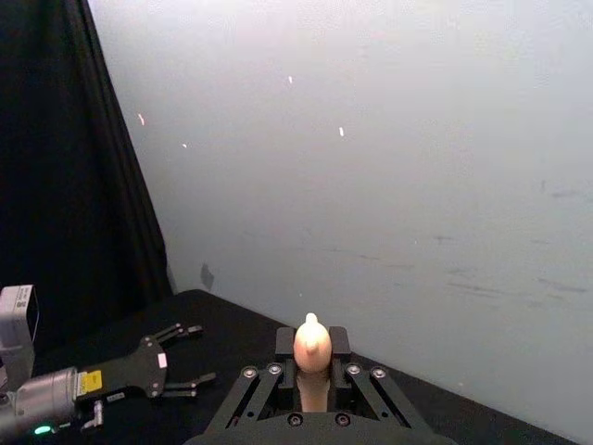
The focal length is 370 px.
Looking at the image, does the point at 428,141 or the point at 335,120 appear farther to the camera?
the point at 335,120

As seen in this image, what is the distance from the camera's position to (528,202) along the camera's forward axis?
0.362 metres

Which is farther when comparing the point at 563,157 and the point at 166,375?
the point at 166,375

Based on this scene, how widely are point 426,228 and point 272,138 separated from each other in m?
0.284

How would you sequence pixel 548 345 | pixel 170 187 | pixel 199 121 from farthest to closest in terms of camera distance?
1. pixel 170 187
2. pixel 199 121
3. pixel 548 345

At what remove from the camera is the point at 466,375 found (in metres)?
0.471

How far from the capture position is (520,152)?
354mm

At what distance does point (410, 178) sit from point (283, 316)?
0.406m

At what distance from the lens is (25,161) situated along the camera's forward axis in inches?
33.34

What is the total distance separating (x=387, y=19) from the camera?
404 millimetres

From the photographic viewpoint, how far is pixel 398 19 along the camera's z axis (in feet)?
1.301

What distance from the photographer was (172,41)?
0.708 meters

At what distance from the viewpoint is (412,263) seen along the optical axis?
47.9cm

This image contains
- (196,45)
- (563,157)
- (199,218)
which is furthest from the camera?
(199,218)

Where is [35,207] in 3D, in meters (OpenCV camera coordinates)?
(-0.618, -0.037, 0.863)

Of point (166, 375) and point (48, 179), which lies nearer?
point (166, 375)

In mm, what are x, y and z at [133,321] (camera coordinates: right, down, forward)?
(-372, 228, 840)

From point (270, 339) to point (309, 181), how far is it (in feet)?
1.018

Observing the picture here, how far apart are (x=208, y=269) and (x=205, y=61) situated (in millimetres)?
473

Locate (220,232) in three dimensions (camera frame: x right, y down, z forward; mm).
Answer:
(-163, 21, 800)

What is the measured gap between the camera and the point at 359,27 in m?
0.431

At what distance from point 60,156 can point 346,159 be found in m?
0.761

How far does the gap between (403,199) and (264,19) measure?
33.1 centimetres
